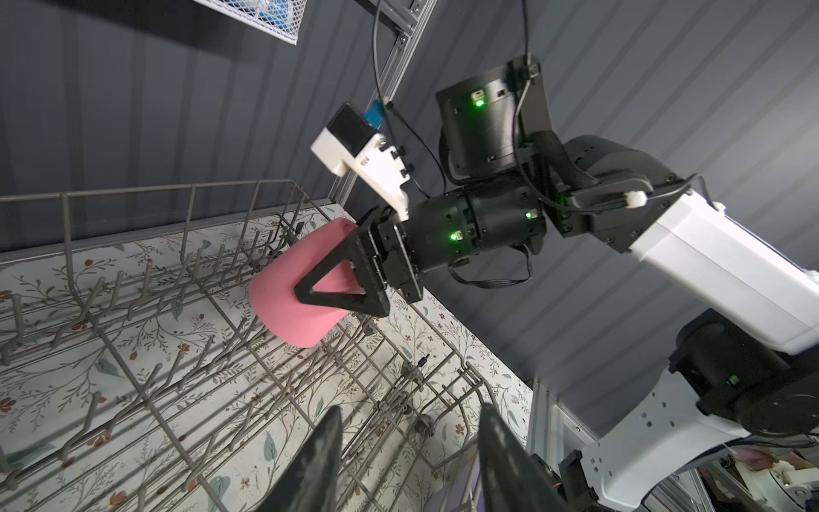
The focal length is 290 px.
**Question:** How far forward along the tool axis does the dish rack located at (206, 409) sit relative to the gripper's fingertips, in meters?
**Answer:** 0.173 m forward.

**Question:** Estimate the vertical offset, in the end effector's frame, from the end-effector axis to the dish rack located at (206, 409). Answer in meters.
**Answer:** It's 0.221 m down in the gripper's frame.

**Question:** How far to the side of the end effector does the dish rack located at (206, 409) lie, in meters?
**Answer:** 0.242 m to the left, more or less.

